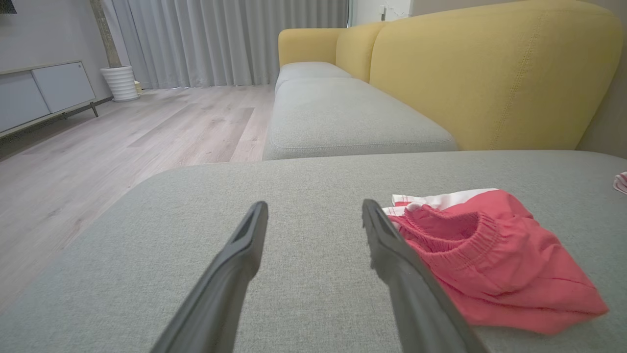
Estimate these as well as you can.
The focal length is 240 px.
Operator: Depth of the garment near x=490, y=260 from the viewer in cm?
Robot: Around 17.2 cm.
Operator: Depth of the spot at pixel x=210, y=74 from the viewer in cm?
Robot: Around 343.8 cm.
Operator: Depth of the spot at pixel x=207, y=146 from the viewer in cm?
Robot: Around 151.5 cm.
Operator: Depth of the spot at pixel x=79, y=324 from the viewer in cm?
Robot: Around 20.3 cm.
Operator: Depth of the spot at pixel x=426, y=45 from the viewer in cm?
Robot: Around 88.4 cm.
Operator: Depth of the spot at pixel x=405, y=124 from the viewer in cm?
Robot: Around 70.3 cm.
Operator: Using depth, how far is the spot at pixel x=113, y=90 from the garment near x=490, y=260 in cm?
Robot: Around 374.1 cm.
